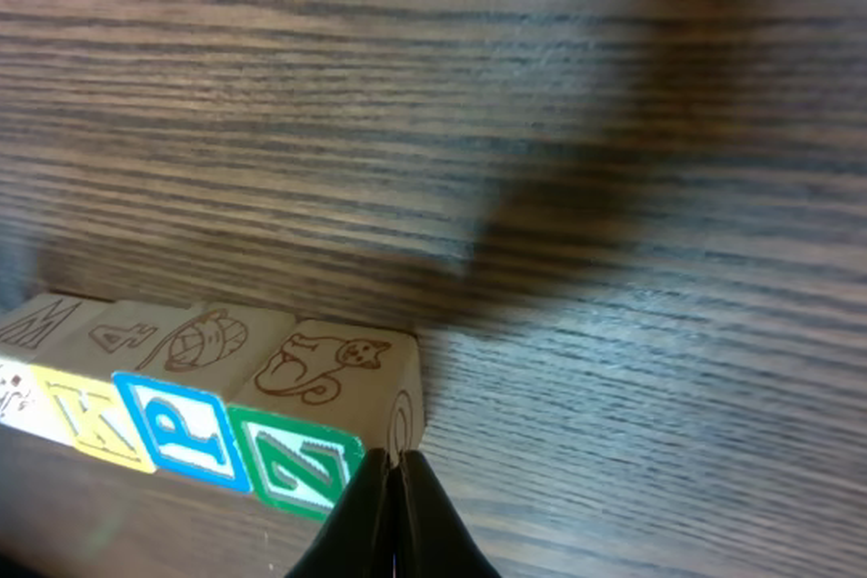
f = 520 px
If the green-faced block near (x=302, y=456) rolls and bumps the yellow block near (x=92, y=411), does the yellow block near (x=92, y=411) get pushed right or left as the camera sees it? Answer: Left.
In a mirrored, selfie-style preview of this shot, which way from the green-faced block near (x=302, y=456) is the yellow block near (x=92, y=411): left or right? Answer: Right.
